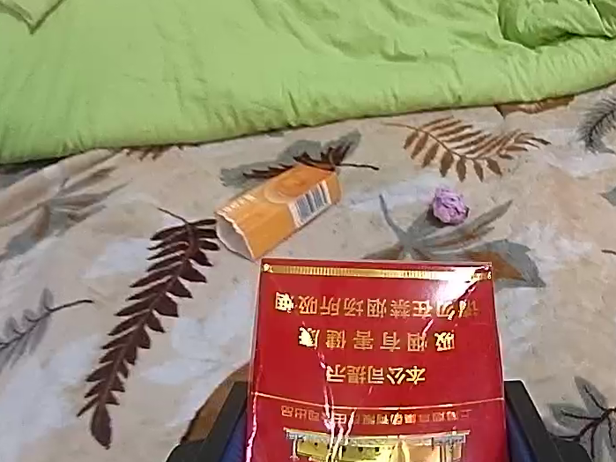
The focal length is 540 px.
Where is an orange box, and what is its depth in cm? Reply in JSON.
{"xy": [262, 218], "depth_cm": 41.3}
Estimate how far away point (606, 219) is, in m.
0.431
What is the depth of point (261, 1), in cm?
62.7
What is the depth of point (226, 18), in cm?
60.7
